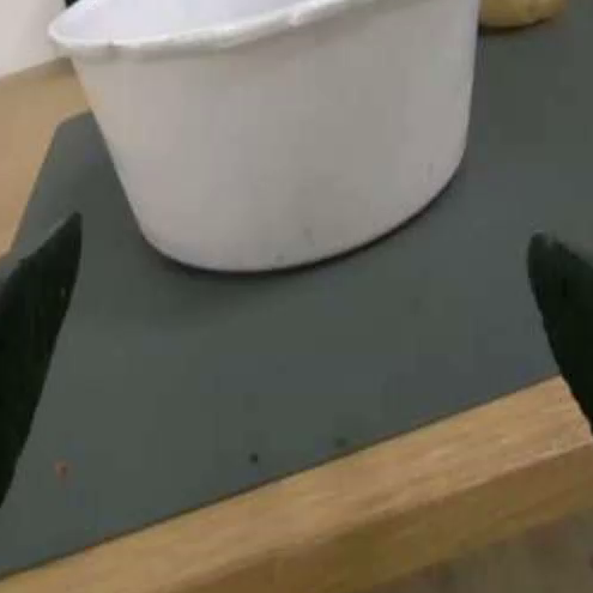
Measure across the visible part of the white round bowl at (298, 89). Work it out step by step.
Actual size ≈ 16.9 cm
Endpoints: (110, 155), (477, 27)
Apparent size = sqrt((477 - 110)^2 + (155 - 27)^2) = 389 px
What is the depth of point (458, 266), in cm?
23.9
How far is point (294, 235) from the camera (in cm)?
24.9
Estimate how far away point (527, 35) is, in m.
0.41
